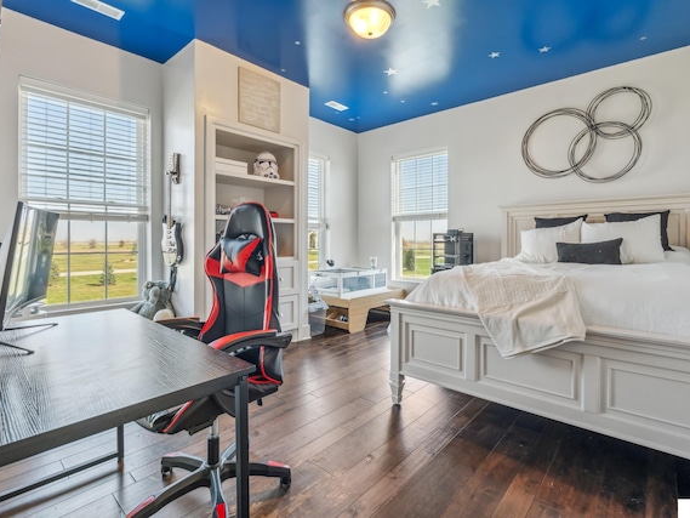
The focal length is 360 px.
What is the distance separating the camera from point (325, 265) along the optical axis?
537 centimetres

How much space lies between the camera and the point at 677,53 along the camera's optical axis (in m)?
3.15

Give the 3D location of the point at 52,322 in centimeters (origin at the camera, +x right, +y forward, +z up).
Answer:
(-129, 164, -28)

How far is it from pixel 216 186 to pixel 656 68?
174 inches

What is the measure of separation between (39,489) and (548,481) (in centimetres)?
230

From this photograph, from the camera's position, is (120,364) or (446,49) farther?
(446,49)

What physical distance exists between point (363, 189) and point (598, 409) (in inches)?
179

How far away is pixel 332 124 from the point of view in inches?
212

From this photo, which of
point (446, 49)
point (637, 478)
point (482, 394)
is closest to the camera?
point (637, 478)

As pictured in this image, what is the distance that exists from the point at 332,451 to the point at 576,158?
3779mm

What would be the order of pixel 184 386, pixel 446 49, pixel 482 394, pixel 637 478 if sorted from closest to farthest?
pixel 184 386 < pixel 637 478 < pixel 482 394 < pixel 446 49

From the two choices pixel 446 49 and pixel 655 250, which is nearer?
pixel 655 250

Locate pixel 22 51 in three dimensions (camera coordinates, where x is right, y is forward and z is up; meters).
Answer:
(-2.49, 2.88, 1.60)

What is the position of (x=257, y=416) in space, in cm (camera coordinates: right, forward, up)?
(-54, 226, -99)

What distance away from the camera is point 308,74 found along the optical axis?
3791 millimetres

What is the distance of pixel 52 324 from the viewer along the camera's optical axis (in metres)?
1.60

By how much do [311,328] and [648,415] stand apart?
123 inches

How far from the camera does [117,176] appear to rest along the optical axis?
3408mm

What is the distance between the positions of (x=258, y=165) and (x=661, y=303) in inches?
135

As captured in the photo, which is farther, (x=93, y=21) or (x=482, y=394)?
(x=93, y=21)

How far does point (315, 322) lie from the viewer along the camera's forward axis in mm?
4197

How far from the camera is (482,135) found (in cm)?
443

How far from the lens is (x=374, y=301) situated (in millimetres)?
4604
